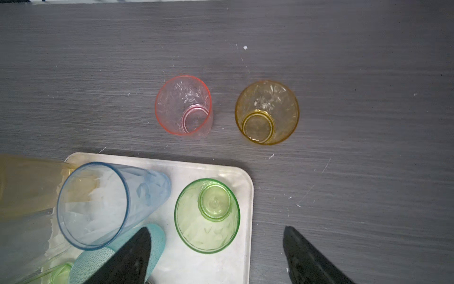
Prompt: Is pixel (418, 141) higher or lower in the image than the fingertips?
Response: Higher.

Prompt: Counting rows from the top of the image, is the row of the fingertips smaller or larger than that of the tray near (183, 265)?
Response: Smaller.

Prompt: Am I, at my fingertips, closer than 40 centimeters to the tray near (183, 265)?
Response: Yes.

